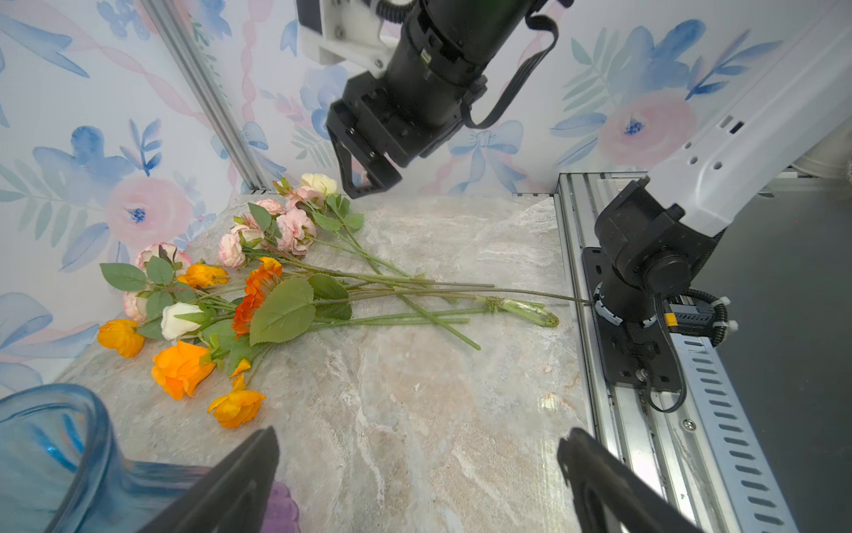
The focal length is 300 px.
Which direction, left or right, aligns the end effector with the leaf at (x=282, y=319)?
Left.
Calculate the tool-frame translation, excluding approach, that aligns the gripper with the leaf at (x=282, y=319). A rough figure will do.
Left by 16 cm; down by 12 cm.
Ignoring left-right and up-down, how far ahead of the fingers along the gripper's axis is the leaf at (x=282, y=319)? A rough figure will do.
25 cm.
